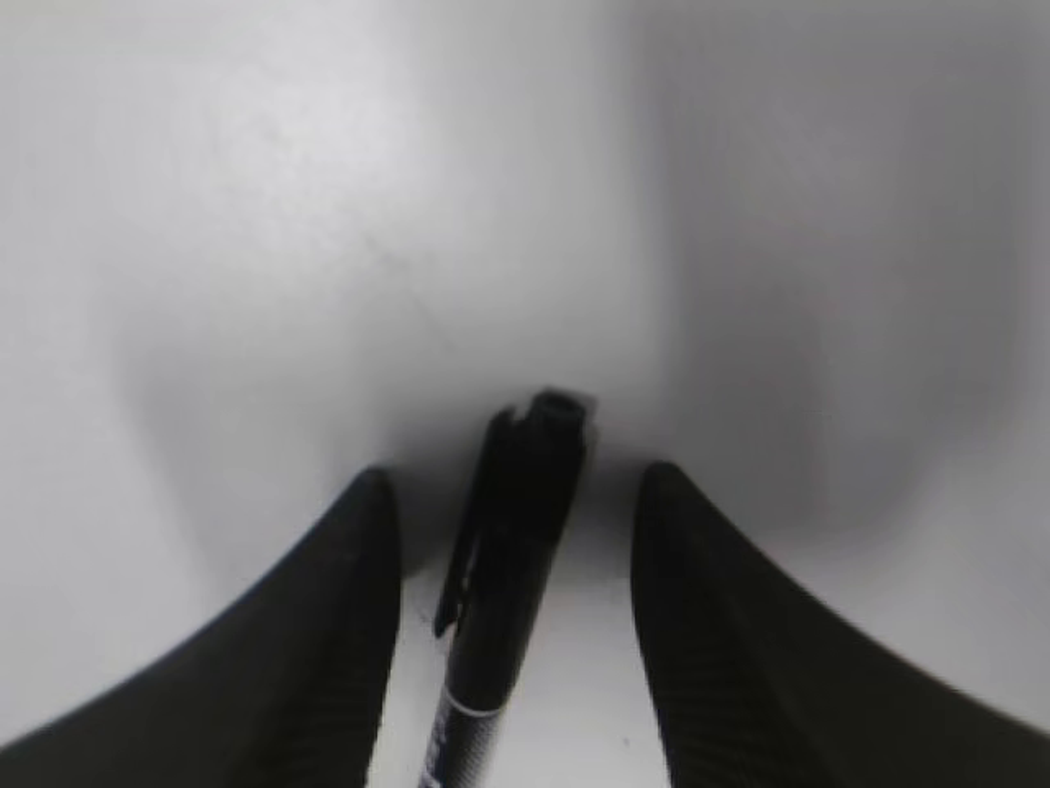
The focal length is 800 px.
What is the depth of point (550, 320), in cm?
10.6
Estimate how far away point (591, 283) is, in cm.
10.4
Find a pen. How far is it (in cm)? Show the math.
Location: (501, 624)
Edges: (447, 575), (539, 605)
Size in the image = √((539 - 447)² + (605 - 575)²) = 97 px
Real size ≈ 1.4 cm
Distance from the camera = focal length × real size / size in the image = 800 × 1.4 / 97 = 11.5 cm
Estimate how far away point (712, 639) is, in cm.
8.3
